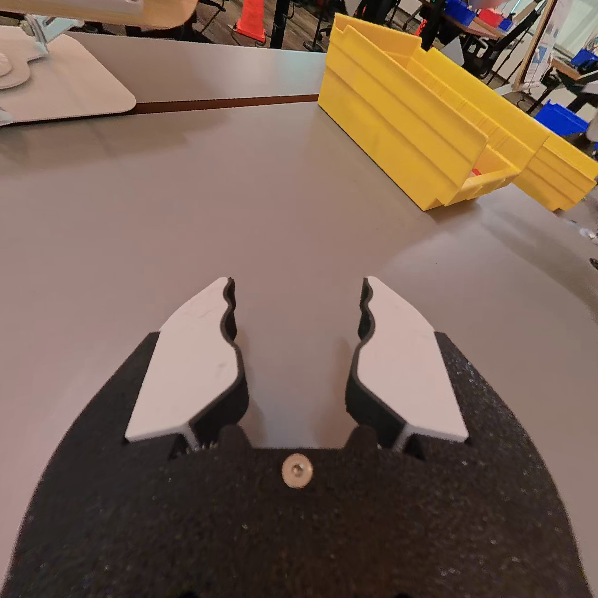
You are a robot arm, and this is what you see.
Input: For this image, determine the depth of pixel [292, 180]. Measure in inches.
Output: 11.6 in
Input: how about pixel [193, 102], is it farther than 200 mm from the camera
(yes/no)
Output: Yes
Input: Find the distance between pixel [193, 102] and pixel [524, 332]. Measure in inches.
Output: 18.9 in
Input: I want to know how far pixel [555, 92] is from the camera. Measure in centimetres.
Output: 355.2 cm
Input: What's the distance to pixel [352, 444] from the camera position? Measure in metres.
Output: 0.057 m
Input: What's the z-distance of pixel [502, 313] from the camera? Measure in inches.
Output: 11.2 in
